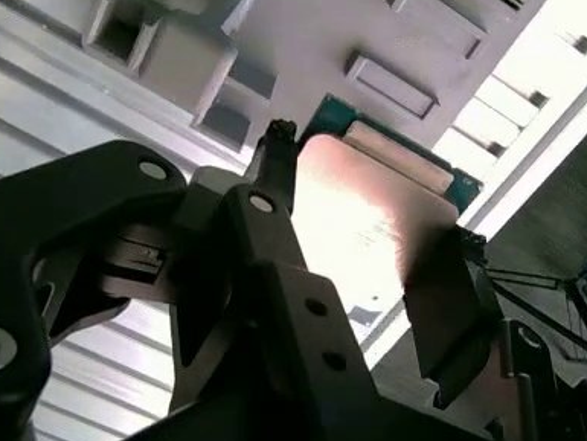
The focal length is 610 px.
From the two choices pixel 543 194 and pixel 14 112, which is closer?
pixel 14 112

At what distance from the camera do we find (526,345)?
111mm

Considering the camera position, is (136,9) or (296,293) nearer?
(296,293)

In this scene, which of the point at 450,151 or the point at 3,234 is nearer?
the point at 3,234

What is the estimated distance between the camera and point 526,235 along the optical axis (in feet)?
4.62

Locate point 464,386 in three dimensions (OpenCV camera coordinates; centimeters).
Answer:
(3.4, 3.3, 11.8)

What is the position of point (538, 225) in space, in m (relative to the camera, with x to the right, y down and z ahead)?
(0.574, 0.011, 1.391)

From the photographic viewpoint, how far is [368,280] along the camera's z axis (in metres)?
0.15

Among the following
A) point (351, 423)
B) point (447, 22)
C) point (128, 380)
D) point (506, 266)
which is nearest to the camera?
point (351, 423)

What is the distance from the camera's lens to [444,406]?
0.397 ft

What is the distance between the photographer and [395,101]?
14.27 inches

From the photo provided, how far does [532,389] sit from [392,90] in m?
0.29

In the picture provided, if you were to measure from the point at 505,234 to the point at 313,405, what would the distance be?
1430mm

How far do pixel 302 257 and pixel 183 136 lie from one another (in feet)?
1.04

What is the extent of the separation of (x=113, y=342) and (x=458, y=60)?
0.34m

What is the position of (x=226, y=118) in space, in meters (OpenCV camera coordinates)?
(-0.040, -0.061, 0.372)

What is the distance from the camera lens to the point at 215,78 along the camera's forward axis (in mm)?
231

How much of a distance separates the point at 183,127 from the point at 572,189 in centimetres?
117.0

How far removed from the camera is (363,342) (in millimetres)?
482

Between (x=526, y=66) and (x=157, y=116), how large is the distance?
232 millimetres

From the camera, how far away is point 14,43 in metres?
0.38

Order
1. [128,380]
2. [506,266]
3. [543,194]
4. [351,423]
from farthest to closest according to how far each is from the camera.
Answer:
1. [506,266]
2. [543,194]
3. [128,380]
4. [351,423]

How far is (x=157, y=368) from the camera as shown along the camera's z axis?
509mm
